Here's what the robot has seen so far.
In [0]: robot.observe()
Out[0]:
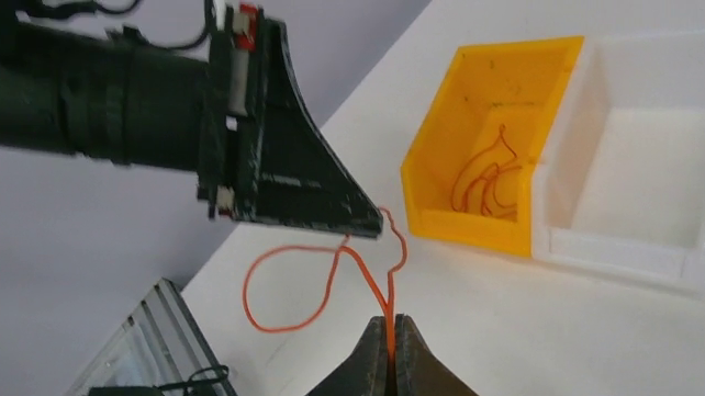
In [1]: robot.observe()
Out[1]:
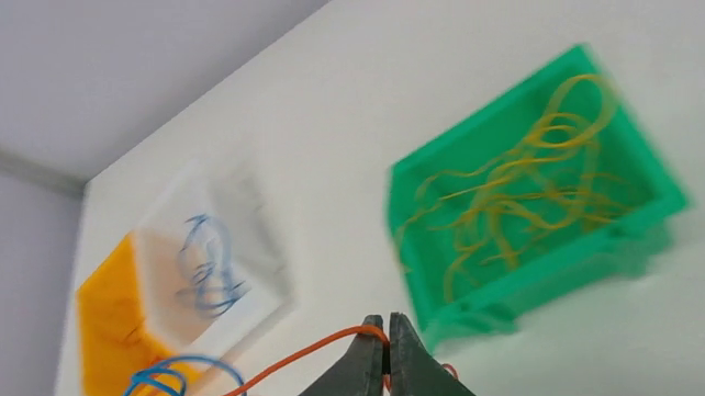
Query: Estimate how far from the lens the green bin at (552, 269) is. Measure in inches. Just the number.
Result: 9.7
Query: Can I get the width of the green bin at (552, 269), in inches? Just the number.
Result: 6.8
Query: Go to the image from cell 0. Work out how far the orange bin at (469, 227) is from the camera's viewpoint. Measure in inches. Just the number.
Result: 15.7
